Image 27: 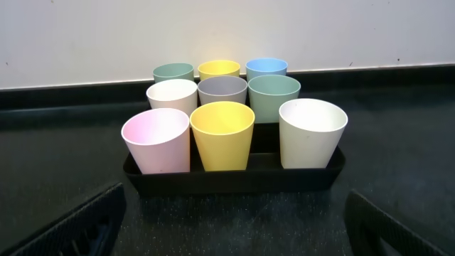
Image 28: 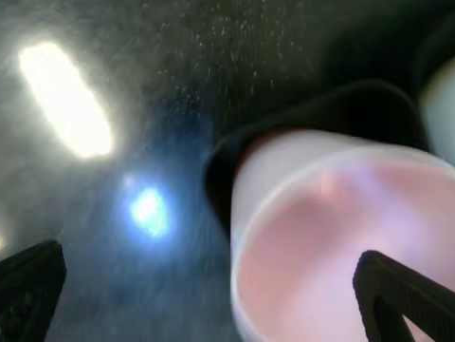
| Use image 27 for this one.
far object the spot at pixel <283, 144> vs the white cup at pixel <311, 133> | spot at pixel <283, 144> |
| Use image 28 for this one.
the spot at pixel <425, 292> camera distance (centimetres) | 7.5 |
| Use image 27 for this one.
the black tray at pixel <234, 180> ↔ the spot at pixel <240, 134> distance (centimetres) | 6.2 |
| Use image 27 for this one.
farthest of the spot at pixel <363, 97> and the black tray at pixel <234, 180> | spot at pixel <363, 97> |
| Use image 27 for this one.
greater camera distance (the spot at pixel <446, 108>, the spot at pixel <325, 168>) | spot at pixel <446, 108> |
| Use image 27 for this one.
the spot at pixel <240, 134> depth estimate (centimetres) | 25.1 |
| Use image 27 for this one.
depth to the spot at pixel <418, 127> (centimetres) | 39.7 |
